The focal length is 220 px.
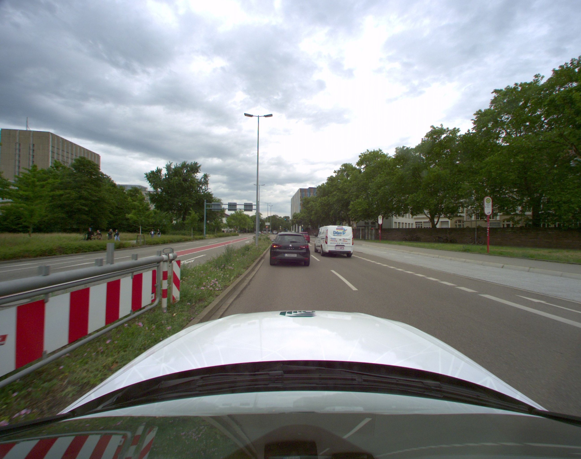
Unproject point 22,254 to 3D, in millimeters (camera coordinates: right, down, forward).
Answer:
(-15884, 1520, 12691)

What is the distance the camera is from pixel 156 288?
3498mm

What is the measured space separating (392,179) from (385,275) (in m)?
35.9

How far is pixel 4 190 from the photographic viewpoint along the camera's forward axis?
1922 centimetres

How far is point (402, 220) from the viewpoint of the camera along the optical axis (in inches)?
2387

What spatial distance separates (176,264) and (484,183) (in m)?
33.5

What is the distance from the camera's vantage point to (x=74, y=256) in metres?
14.7

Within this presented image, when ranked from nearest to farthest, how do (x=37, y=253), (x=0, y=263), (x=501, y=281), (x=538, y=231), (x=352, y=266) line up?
(x=501, y=281)
(x=352, y=266)
(x=0, y=263)
(x=37, y=253)
(x=538, y=231)

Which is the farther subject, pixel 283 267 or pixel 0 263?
pixel 0 263

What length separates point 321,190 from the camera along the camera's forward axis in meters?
50.9

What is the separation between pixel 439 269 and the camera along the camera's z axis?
9.62 m

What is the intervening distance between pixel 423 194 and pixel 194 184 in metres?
46.6

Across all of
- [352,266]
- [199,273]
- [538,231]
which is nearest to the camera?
[199,273]

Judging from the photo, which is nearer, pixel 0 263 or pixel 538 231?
pixel 0 263

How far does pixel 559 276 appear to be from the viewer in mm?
7601

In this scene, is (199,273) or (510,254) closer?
(199,273)

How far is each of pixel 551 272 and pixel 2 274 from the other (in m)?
20.9

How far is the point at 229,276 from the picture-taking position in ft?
20.9

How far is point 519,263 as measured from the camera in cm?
982

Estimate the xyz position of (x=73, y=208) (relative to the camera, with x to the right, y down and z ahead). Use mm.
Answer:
(-28081, -2427, 27647)

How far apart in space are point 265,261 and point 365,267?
4.62 meters

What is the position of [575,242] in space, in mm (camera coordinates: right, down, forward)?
(29359, 1511, 22708)

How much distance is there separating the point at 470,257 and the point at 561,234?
72.8ft
